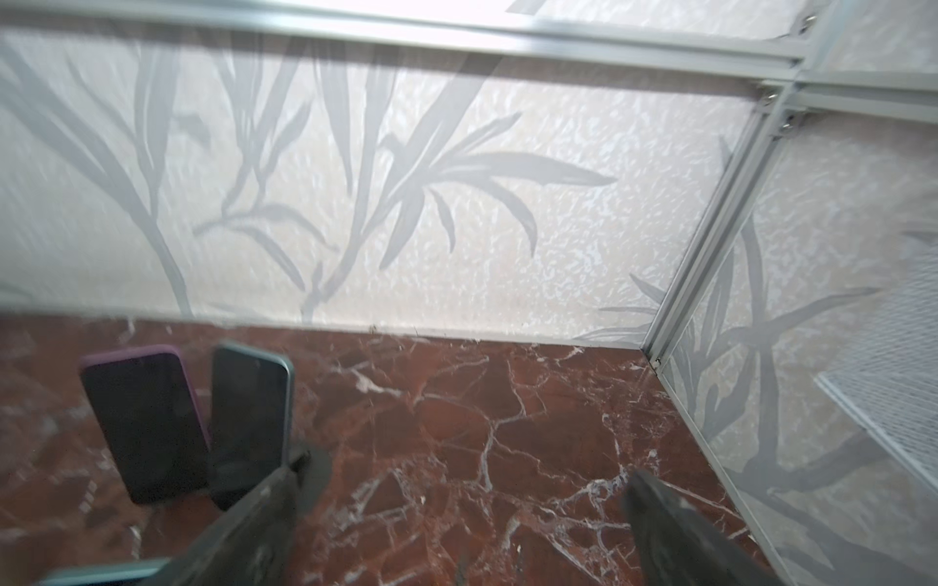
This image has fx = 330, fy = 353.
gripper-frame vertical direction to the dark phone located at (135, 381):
down
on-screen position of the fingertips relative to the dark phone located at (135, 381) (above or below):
below
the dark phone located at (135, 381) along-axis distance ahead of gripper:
17 centimetres
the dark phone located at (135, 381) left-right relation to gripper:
left
